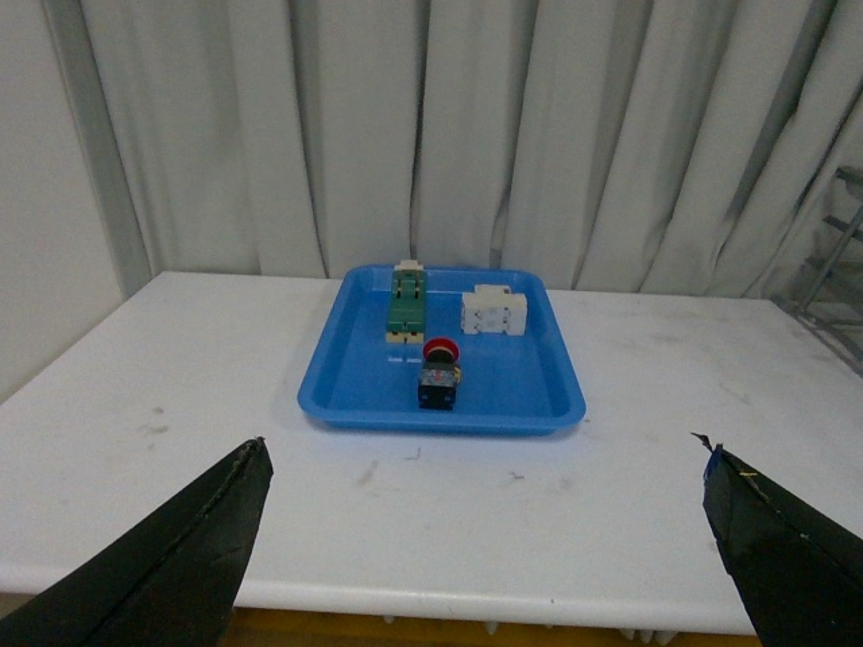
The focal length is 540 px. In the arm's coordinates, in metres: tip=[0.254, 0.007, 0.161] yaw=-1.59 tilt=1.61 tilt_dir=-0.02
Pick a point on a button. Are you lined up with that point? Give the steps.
Button: pixel (438, 376)
Spot straight below the gripper: below the picture
Offset right in the picture ≈ 0.006 m
Offset up in the picture ≈ 0.351 m
Picture right, in the arm's axes = (cos(yaw), sin(yaw)) = (cos(-1.59), sin(-1.59)) = (-0.019, -1.000)
Picture up, in the arm's axes = (-sin(yaw), cos(yaw)) = (1.000, -0.019)
Move = offset right × picture right + offset up × picture up = 0.006 × (-0.019, -1.000) + 0.351 × (1.000, -0.019) = (0.351, -0.013) m
New position = tip + move = (0.254, 0.007) + (0.351, -0.013) = (0.605, -0.006) m
Length of the move = √(0.351² + (-0.013)²) = 0.351 m
Lined up (within 0.02 m)? 0.351 ≥ 0.02, so no
